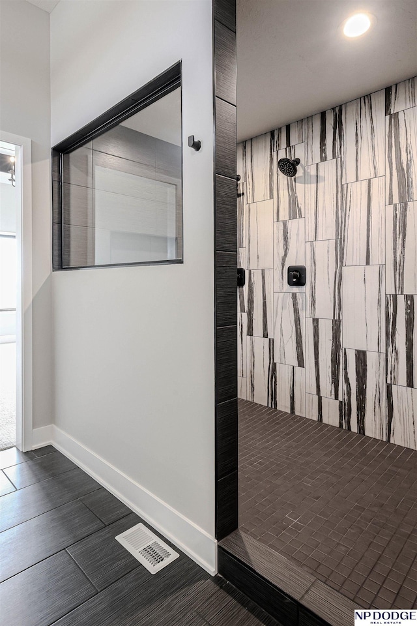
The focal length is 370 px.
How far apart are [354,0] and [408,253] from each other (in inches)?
53.6

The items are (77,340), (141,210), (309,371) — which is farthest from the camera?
(309,371)

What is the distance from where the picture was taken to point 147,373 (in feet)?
5.95

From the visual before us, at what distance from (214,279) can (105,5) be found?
1727 millimetres

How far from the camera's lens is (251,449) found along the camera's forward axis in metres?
2.41

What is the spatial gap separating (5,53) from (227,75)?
73.0 inches

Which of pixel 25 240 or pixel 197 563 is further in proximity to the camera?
pixel 25 240

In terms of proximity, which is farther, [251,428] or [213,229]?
[251,428]

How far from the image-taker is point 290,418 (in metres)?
2.94

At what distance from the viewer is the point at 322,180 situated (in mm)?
2744

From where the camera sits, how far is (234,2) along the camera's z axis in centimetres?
145

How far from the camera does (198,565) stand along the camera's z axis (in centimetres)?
154

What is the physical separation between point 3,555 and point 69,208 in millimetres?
2003

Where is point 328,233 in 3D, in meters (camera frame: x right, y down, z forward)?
(0.88, -0.59, 2.72)

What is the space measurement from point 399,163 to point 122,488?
2541 millimetres

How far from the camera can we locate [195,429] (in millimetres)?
1557

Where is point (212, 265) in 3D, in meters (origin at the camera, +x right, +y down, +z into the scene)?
(0.01, -0.19, 1.44)

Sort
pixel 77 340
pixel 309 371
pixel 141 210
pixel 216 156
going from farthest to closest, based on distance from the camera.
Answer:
1. pixel 309 371
2. pixel 77 340
3. pixel 141 210
4. pixel 216 156

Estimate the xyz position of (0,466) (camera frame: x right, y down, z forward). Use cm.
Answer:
(-133, 98, 238)

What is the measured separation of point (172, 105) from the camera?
1677 mm

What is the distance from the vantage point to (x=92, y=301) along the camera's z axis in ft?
7.28

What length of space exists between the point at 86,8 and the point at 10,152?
1015mm

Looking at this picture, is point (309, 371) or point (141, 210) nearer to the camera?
point (141, 210)
